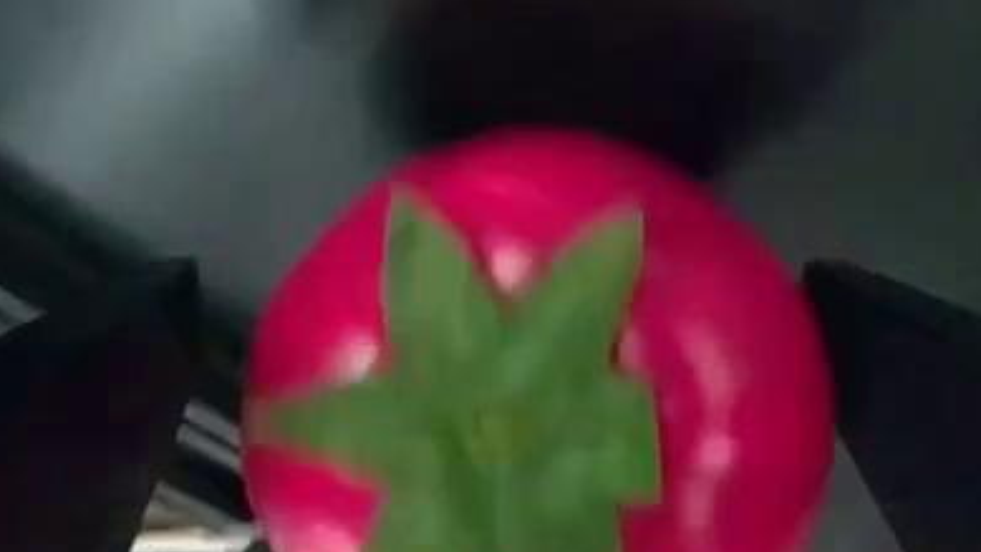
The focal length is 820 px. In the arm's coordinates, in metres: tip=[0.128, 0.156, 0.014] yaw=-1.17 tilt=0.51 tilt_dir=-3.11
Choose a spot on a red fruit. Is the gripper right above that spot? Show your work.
Red fruit: at (538, 376)
Spot straight below the gripper: (535, 164)
Offset right in the image ≈ 0.004 m
Offset up in the image ≈ 0.020 m, after correcting for the viewing angle (in raw pixels, the point is below the landing spot)
Image right, in the arm's axes = (cos(yaw), sin(yaw)) = (cos(-1.17), sin(-1.17)) = (0.390, -0.921)
Image up, in the arm's axes = (-sin(yaw), cos(yaw)) = (0.921, 0.390)
Move = offset right · image right + offset up · image up = 0.004 · (0.390, -0.921) + 0.020 · (0.921, 0.390) = (0.020, 0.004) m
New position = tip + move = (0.128, 0.156) + (0.020, 0.004) = (0.148, 0.160) m
Length of the move = √(0.020² + 0.004²) = 0.02040 m
Lined up (within 0.02 m)? 0.02040 ≥ 0.02, so no
